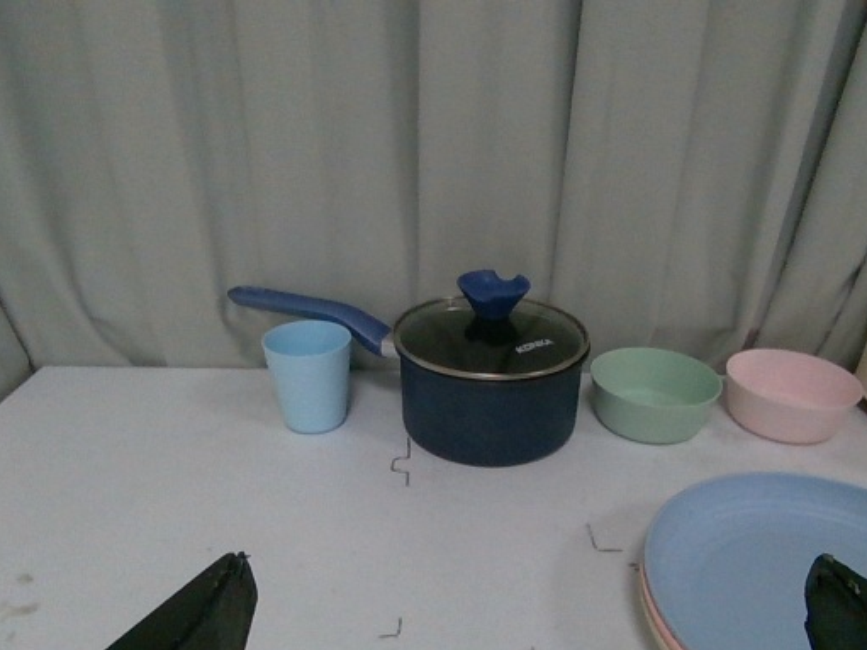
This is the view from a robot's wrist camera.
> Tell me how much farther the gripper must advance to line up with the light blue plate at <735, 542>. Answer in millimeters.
289
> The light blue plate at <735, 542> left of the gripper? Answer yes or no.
no
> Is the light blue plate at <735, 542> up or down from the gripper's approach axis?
down
